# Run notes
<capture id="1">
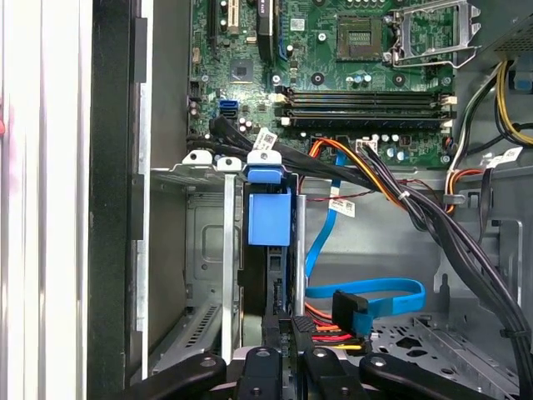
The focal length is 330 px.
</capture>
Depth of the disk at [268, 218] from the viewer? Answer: 169 mm
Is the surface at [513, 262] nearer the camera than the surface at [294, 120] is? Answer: yes
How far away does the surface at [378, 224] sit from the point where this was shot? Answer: 325 mm
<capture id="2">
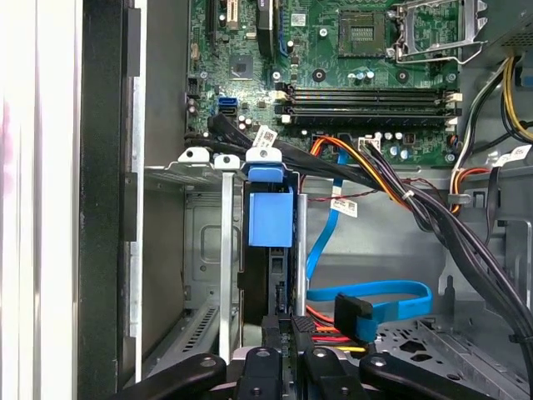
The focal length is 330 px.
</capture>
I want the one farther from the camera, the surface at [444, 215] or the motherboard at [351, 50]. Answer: the motherboard at [351, 50]
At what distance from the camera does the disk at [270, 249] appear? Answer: 166 mm
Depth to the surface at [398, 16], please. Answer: 294 mm
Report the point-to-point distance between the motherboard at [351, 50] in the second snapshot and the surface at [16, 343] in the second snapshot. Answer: 434 mm
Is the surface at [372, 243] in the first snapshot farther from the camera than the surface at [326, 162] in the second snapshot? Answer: yes
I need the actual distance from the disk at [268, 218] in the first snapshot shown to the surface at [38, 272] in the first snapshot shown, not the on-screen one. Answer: 296 mm
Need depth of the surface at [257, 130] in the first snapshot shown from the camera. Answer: 308 mm
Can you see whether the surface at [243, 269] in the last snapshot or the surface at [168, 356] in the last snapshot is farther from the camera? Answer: the surface at [168, 356] in the last snapshot
